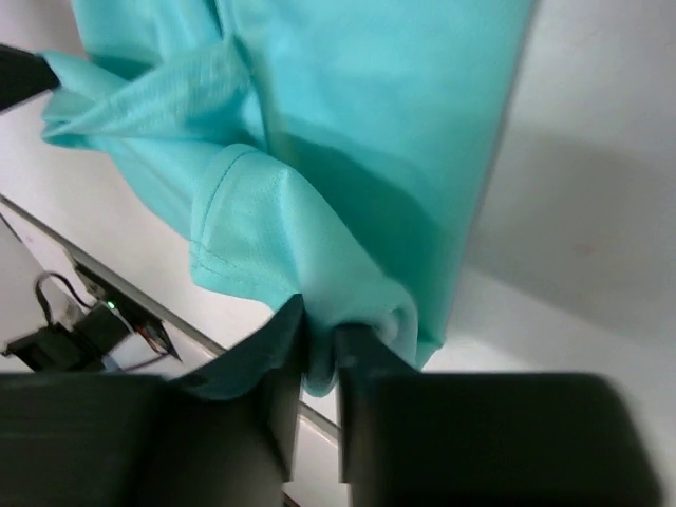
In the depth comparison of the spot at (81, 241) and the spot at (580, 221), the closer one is the spot at (580, 221).
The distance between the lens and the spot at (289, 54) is 157 millimeters.
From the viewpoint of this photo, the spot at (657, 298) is 140 millimeters away.
